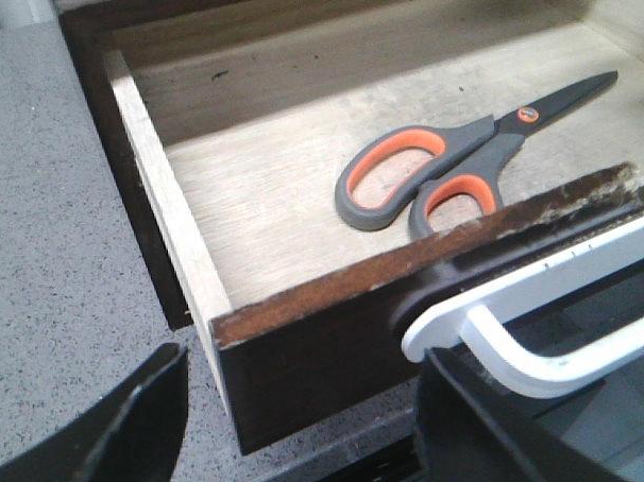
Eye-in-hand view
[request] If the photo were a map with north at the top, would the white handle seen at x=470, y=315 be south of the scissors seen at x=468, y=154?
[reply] yes
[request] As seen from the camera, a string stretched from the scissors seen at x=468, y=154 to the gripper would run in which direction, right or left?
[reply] left
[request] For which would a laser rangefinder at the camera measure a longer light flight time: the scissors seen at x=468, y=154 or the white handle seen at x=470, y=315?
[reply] the scissors
